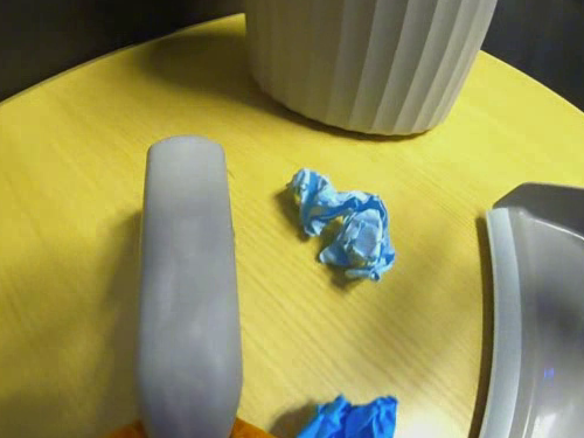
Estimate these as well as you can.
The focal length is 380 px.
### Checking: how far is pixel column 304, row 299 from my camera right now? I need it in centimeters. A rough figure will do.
17 centimeters

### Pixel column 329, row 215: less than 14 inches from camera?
yes

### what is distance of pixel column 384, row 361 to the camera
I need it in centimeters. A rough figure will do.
16 centimeters

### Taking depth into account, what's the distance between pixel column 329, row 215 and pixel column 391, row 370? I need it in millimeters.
89 millimeters

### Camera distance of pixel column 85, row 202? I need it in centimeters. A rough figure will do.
19 centimeters

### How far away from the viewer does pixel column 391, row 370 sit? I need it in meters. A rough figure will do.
0.16 meters

